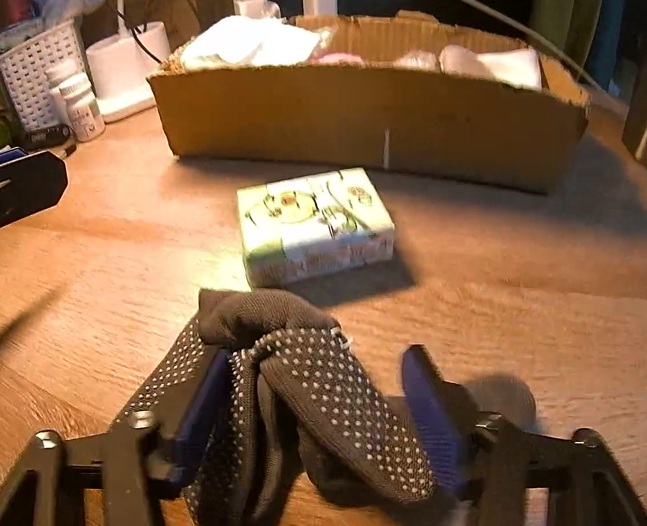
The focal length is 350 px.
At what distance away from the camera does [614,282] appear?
5.66 inches

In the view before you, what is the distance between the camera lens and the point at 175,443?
6.4 cm

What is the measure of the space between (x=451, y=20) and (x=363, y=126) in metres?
0.731

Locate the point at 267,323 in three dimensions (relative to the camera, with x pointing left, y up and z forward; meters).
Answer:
(0.019, -0.020, 0.116)

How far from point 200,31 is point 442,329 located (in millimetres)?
438

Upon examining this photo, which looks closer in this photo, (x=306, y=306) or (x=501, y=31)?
(x=306, y=306)

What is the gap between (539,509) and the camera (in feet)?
0.280

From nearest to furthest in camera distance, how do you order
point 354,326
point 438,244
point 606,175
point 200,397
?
1. point 200,397
2. point 354,326
3. point 438,244
4. point 606,175

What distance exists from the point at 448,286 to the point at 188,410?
120mm

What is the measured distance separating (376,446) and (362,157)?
15.7cm

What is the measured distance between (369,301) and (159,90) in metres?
0.169

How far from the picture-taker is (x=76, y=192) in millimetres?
212

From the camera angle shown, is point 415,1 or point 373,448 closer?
point 373,448

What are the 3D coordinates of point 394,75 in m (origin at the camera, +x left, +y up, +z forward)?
(-0.034, 0.088, 0.147)

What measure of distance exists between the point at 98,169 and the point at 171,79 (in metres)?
0.114

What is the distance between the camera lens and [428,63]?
0.671 feet

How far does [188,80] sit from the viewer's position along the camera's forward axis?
16.7 centimetres

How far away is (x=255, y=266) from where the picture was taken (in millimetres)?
139

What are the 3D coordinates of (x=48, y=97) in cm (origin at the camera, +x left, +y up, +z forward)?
(29.6, 17.8, 26.1)

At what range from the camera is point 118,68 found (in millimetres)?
277

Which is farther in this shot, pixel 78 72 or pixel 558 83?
pixel 78 72

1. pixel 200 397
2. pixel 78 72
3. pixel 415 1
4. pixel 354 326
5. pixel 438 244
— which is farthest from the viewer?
pixel 415 1

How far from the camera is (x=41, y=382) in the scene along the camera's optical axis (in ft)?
0.395
